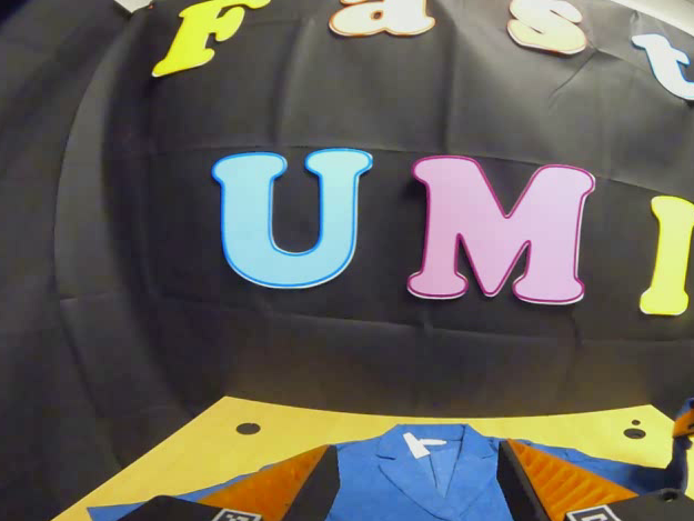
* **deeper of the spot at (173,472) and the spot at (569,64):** the spot at (569,64)
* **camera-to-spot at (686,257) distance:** 50.1 centimeters
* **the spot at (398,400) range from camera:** 68.6 centimeters
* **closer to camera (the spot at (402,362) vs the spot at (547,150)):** the spot at (547,150)
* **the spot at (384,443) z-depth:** 54.1 centimeters
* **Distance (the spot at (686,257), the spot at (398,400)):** 74.1 centimeters
